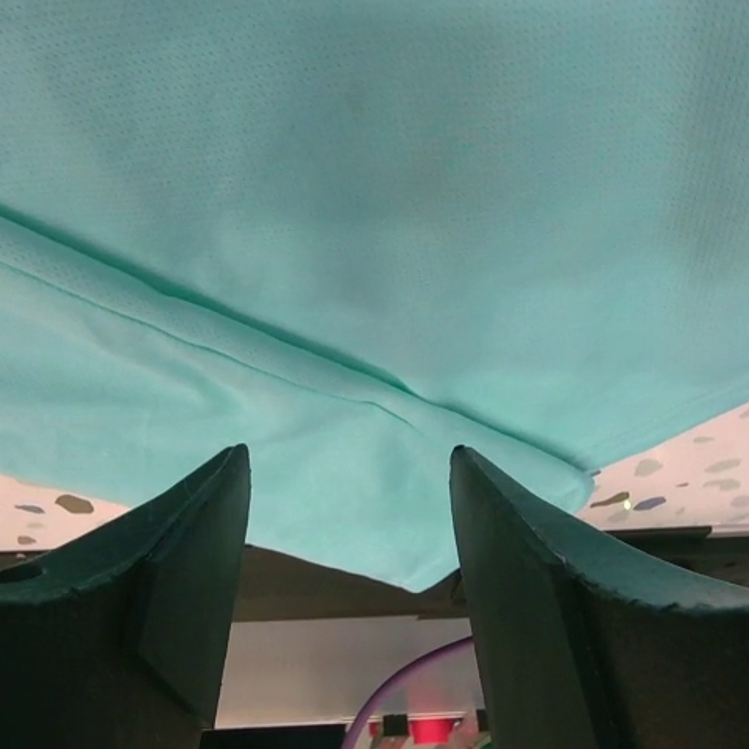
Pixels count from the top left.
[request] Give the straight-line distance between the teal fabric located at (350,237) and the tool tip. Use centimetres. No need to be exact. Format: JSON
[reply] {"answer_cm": 6}
